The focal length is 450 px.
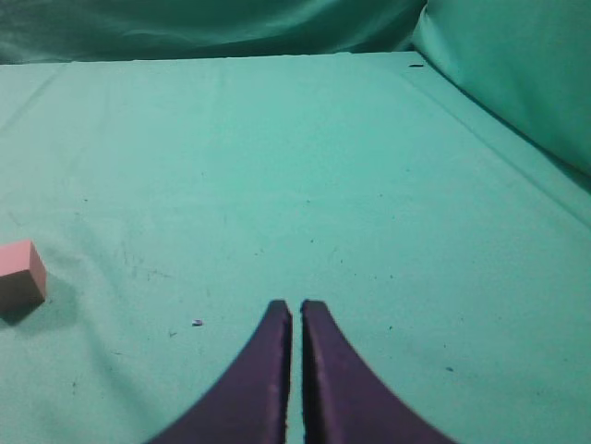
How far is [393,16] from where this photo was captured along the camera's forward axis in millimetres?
663

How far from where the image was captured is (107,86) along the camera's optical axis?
587 millimetres

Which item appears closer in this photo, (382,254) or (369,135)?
(382,254)

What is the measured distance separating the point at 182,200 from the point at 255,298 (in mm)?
131

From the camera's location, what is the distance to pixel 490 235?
0.342 meters

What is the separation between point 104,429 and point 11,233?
0.201m

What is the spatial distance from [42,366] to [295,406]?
0.149 m

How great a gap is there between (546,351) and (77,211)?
1.169ft

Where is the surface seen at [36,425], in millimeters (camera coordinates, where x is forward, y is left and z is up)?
(236, 135, -114)

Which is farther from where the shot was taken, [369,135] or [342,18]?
[342,18]

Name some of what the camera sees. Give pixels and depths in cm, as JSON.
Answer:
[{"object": "cube block", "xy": [20, 274], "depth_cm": 28.6}]

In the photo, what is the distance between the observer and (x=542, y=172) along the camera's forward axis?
0.404m

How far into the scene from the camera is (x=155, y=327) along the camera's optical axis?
0.931 feet

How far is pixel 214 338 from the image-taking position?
10.88 inches

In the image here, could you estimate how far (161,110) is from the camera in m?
0.528

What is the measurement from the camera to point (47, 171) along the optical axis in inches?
16.95

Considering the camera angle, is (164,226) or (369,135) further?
(369,135)

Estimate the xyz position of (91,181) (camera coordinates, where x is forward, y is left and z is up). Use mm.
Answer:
(415, 187, 21)
